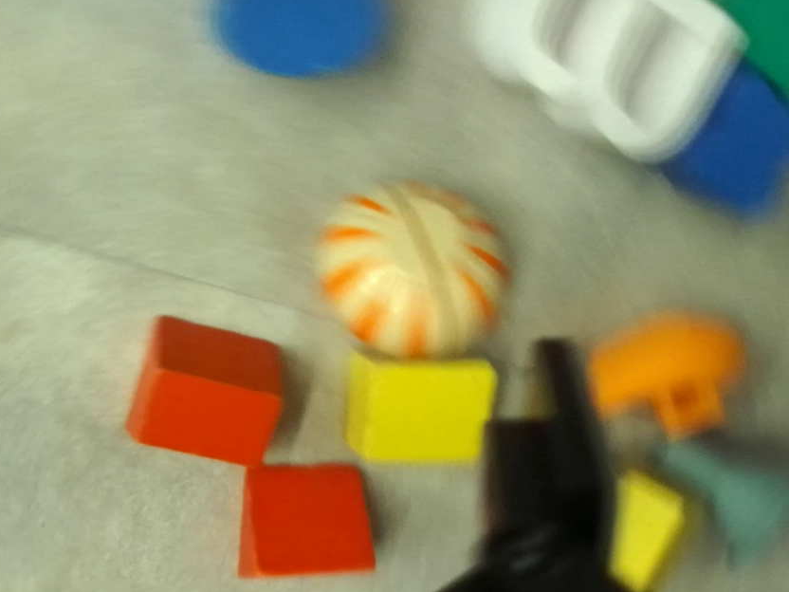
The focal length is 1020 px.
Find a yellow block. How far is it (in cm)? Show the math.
Location: (421, 409)
Opposite edges: (418, 463), (423, 360)
Apparent size = sqrt((423 - 418)^2 + (463 - 360)^2) = 103 px
Real size: about 3.4 cm
Distance = focal length * real size / apparent size = 1020 * 3.4 / 103 = 33.7 cm
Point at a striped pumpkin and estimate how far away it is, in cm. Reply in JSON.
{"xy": [412, 270], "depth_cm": 29.3}
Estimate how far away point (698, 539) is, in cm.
41.2
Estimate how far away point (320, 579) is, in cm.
37.1
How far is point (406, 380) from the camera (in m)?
0.32
